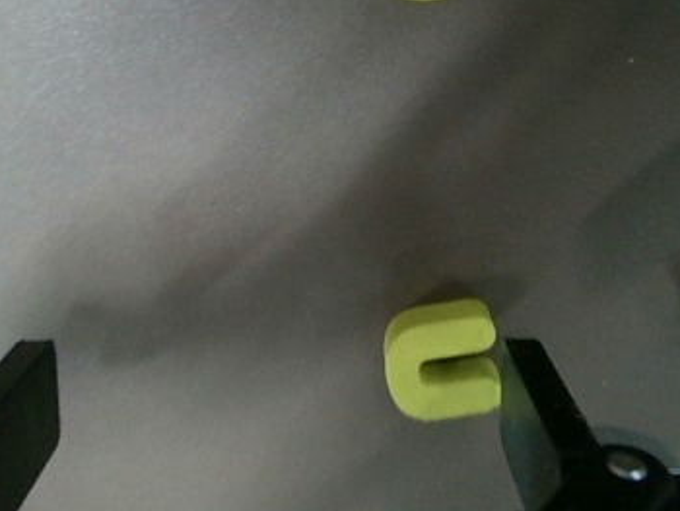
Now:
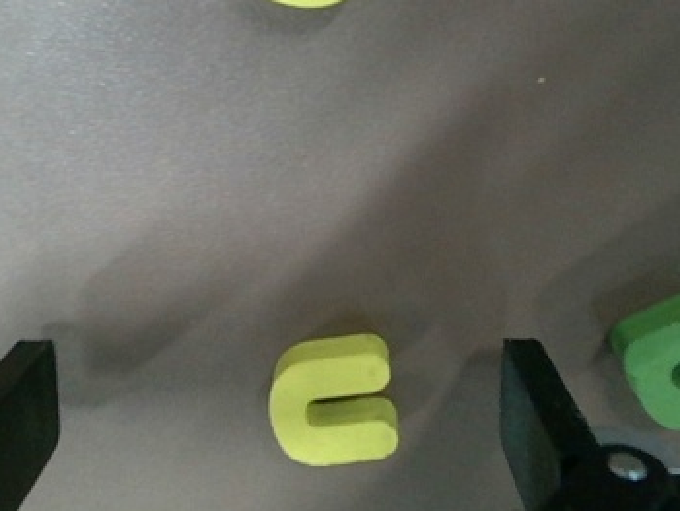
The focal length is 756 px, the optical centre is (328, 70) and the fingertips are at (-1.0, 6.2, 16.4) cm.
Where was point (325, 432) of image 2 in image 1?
[436, 389]
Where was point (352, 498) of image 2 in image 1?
[468, 448]
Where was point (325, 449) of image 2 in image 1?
[436, 405]
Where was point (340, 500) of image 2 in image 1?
[457, 451]
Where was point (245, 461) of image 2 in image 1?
[362, 418]
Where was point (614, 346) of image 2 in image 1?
out of view
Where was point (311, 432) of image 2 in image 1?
[423, 390]
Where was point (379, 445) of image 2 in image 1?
[486, 400]
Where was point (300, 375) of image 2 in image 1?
[412, 338]
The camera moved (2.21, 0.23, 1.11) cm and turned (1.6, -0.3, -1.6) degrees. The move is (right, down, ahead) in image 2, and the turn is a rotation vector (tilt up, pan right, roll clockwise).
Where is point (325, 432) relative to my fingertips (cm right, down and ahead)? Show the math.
Same point in image 1: (436, 389)
Lens distortion: small
Without the rotation = (436, 389) rotated by (-1.6, 0.3, 1.6) degrees = (432, 417)
Shift in x = 432 - 325 = 107 px
Pixels from centre = 432 - 328 = 104 px
Depth = (focal length × move right - pixels from centre × move ahead) / shift = (756 × 2.21 - 104 × 1.11) / 107 = (1670.76 - 115.44) / 107 = 1555.32 / 107 = 14.5 cm
Right of the camera = (x - centre x) × depth / focal length = (325 - 328) × 14.5 / 756 = -0.1 cm
Down from the camera = (y - centre y) × depth / focal length = (432 - 70) × 14.5 / 756 = 6.9 cm
From the fingertips = (right, down, depth) - fingertips = (-0.1, 6.9, 14.5) - (-1.0, 6.2, 16.4) = (0.9, 0.7, -1.9) cm
If I closed now, would that point be between the fingertips? yes
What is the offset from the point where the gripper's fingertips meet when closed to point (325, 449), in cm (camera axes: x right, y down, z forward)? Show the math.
Same point in image 1: (436, 405)
Lens distortion: small
Without the rotation = (436, 405) rotated by (-1.6, 0.3, 1.6) degrees = (432, 434)
Shift in x = 432 - 325 = 107 px
Pixels from centre = 432 - 328 = 104 px
Depth = (focal length × move right - pixels from centre × move ahead) / shift = (756 × 2.21 - 104 × 1.11) / 107 = (1670.76 - 115.44) / 107 = 1555.32 / 107 = 14.5 cm
Right of the camera = (x - centre x) × depth / focal length = (325 - 328) × 14.5 / 756 = -0.1 cm
Down from the camera = (y - centre y) × depth / focal length = (449 - 70) × 14.5 / 756 = 7.3 cm
From the fingertips = (right, down, depth) - fingertips = (-0.1, 7.3, 14.5) - (-1.0, 6.2, 16.4) = (0.9, 1.1, -1.9) cm
If I closed now, would that point be between the fingertips? maybe
